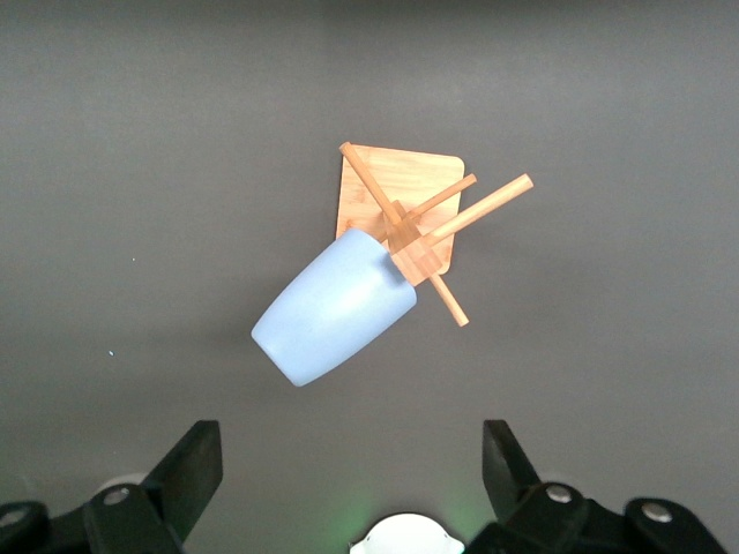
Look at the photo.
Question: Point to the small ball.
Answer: not in the image

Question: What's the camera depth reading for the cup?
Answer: 302mm

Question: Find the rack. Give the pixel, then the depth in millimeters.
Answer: (413, 256), 304mm

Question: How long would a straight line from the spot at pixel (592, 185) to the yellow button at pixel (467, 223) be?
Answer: not in frame

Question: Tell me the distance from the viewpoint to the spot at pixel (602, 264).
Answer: 635mm

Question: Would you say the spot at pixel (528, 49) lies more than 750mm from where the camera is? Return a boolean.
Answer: false

